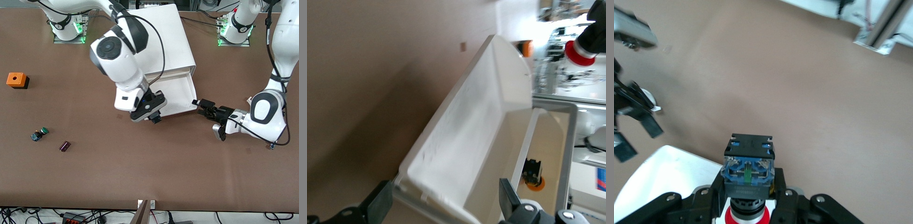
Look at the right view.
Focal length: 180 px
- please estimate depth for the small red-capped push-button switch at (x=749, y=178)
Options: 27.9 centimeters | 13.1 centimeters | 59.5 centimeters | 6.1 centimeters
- 13.1 centimeters
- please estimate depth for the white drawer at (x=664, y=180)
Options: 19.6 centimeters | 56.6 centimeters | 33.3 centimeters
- 33.3 centimeters
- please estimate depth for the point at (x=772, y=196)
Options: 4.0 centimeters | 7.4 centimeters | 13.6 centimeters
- 13.6 centimeters
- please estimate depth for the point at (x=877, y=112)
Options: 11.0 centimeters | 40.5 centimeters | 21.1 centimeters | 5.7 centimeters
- 40.5 centimeters
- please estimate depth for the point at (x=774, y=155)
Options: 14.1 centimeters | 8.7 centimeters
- 14.1 centimeters
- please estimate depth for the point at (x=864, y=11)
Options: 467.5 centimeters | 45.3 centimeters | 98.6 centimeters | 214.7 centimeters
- 45.3 centimeters
